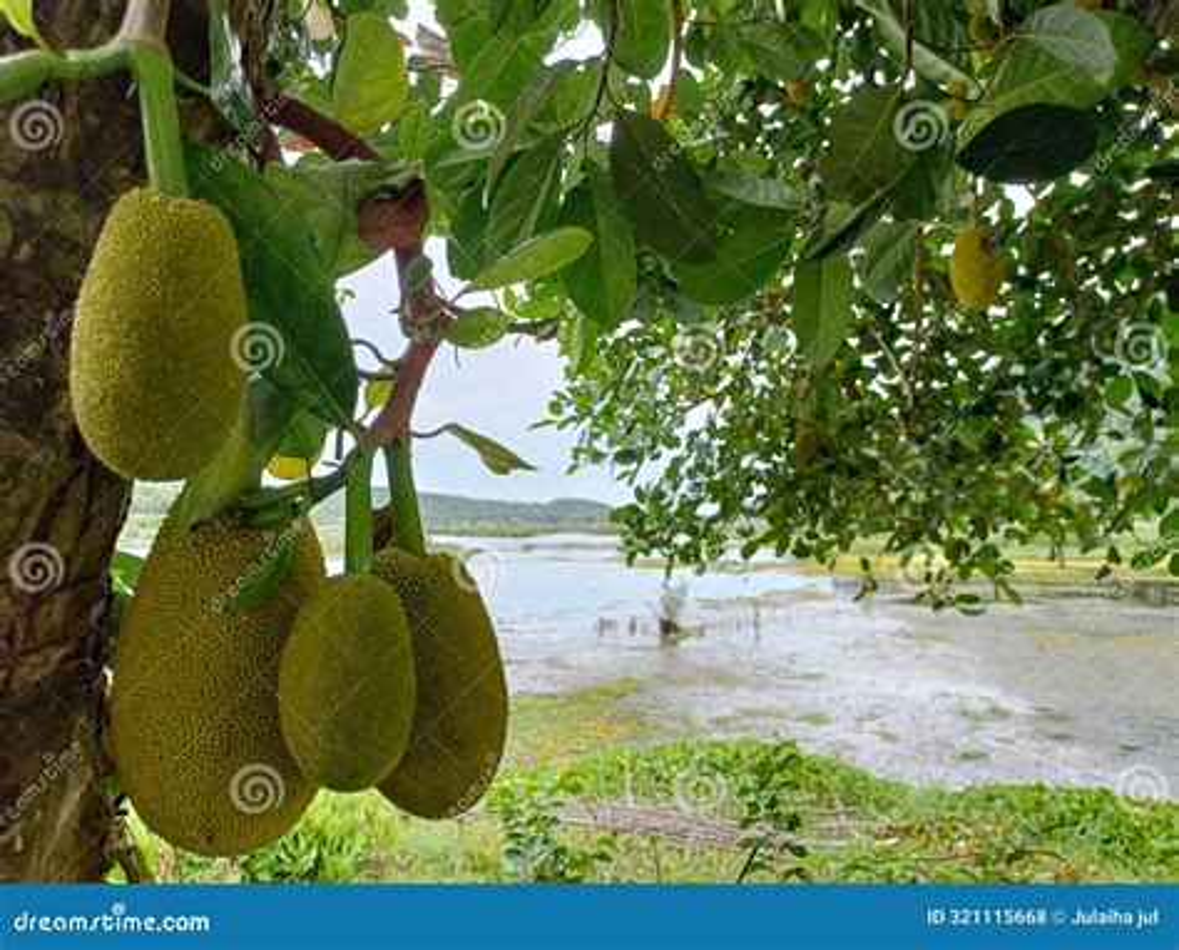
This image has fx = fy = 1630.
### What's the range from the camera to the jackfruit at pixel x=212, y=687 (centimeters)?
165 centimeters

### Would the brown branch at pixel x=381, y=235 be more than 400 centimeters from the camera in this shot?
no

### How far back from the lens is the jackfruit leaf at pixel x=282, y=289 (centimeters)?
155 centimeters

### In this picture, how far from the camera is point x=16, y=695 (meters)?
1.49 meters

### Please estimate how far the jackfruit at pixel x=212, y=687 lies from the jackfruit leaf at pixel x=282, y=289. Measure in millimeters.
413 millimeters

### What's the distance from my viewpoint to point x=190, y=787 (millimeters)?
1628 millimeters

